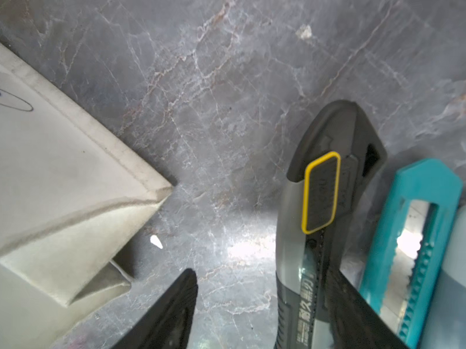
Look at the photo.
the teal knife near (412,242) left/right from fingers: 7.3 cm to the right
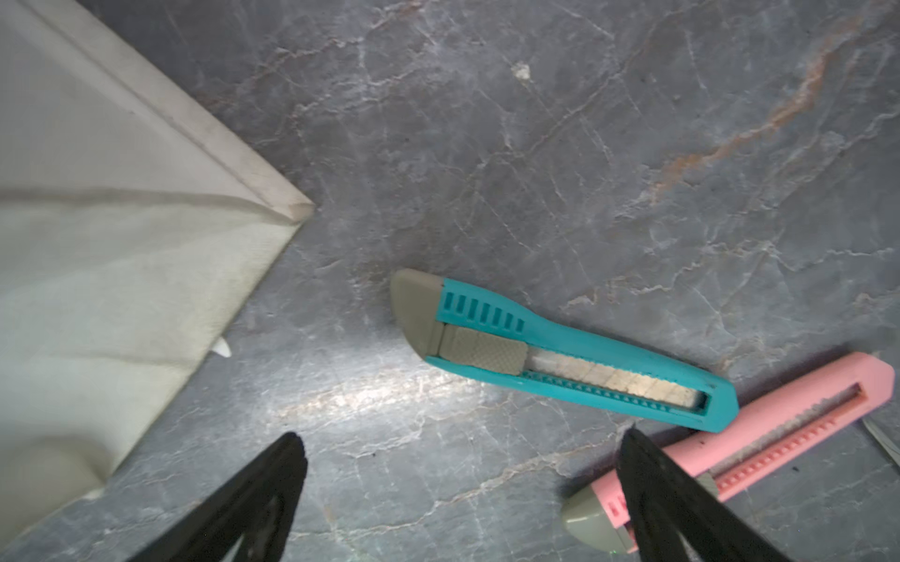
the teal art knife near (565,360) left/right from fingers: 4.7 cm to the right
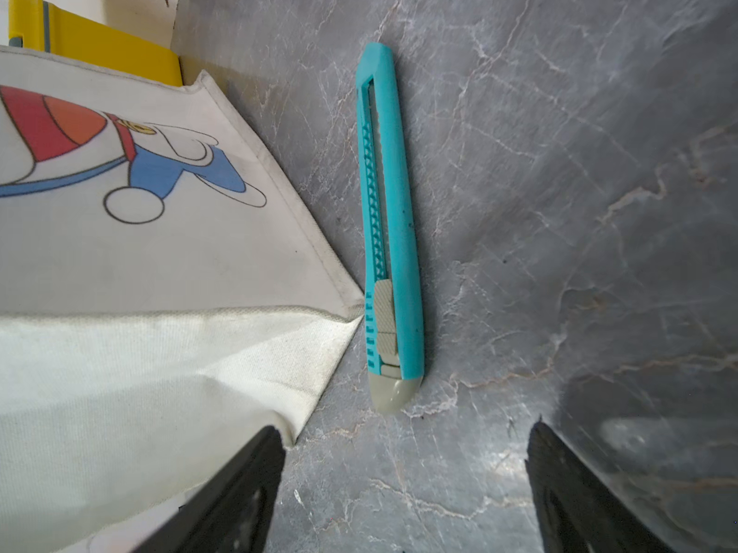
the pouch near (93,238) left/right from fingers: 12.2 cm to the left
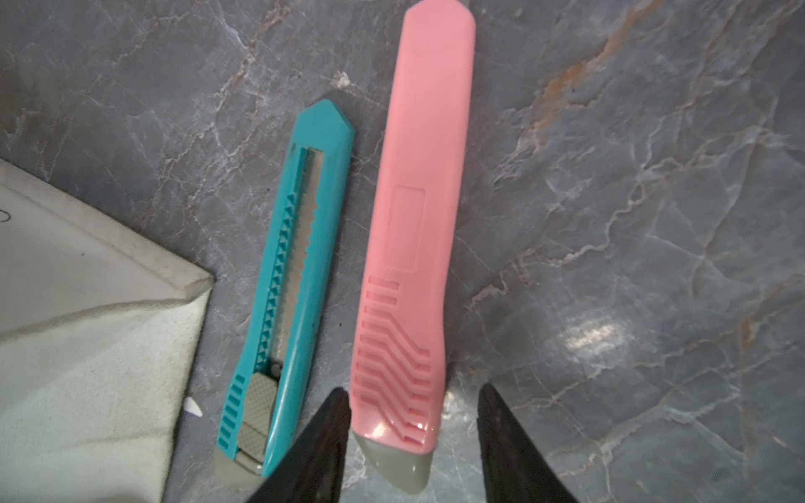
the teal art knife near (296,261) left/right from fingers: 4.6 cm to the left
